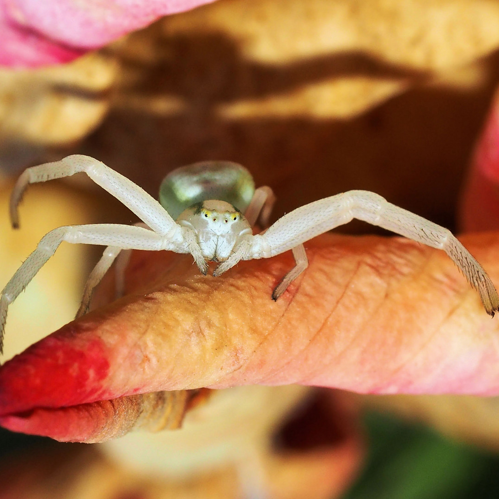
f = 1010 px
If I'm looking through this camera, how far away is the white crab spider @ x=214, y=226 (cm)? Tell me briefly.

The depth of the white crab spider @ x=214, y=226 is 3.8 cm.

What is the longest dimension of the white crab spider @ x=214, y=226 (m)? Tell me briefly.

The estimate for the length of the white crab spider @ x=214, y=226 is 0.018 m.

